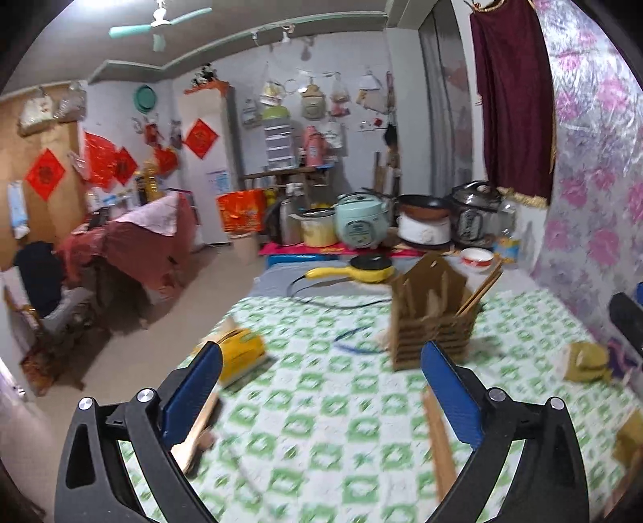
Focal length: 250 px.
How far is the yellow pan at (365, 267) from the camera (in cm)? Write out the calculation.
True size ≈ 26.6 cm
Edges: (308, 270), (393, 268)
Apparent size = √((393 - 308)² + (270 - 268)²) = 85 px
Depth = focal length · true size / apparent size = 250 · 26.6 / 85 = 78.2 cm
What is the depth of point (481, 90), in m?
0.75
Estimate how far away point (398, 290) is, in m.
0.34
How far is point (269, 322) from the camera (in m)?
0.59
